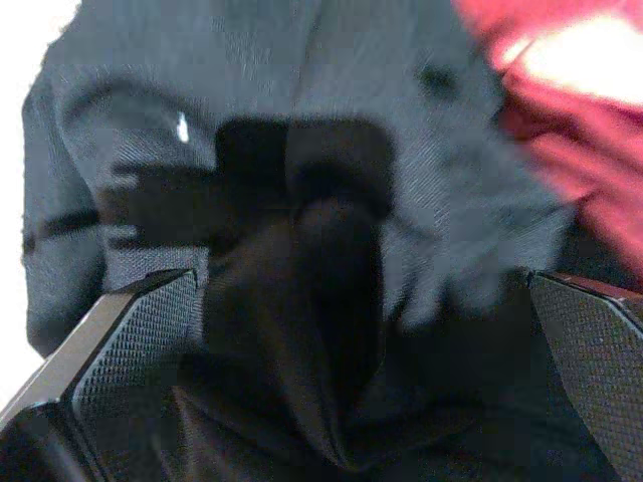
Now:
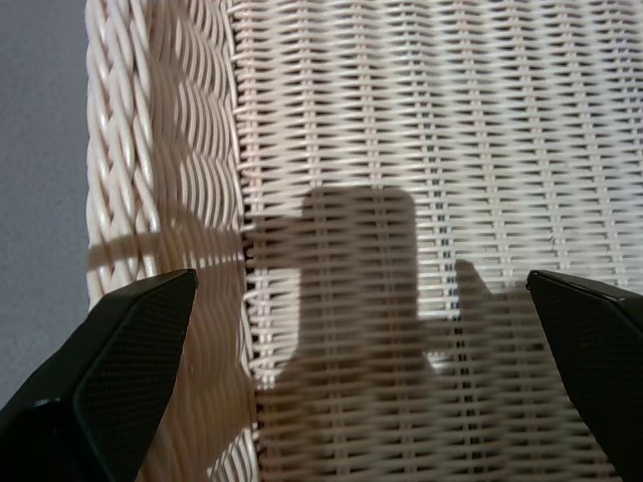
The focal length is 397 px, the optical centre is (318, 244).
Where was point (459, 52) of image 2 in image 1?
out of view
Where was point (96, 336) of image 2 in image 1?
on the gripper
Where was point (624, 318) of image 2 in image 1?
on the gripper
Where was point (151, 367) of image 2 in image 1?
on the gripper
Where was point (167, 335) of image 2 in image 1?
on the gripper
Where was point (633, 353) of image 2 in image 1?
on the gripper
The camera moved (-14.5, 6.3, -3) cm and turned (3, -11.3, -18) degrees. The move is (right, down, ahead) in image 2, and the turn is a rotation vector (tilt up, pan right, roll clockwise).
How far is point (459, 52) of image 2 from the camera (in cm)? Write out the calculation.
In image 1: out of view, so can't triangulate
Estimated depth ≈ 18.5 cm
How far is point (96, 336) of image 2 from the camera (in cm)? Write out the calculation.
In image 1: it moves with the camera, so can't triangulate
Estimated depth ≈ 7.1 cm
